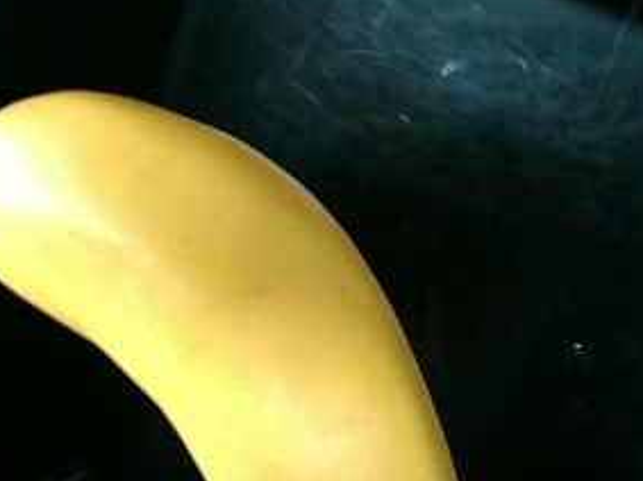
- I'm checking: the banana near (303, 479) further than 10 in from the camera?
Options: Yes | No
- No
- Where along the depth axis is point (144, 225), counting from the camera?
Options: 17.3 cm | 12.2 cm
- 12.2 cm
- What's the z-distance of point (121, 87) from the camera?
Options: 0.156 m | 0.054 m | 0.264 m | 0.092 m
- 0.264 m
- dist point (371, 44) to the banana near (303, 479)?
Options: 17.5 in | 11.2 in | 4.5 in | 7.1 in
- 7.1 in
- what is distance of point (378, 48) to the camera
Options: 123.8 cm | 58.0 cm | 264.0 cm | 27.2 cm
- 27.2 cm
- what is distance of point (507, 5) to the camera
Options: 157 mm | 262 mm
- 262 mm
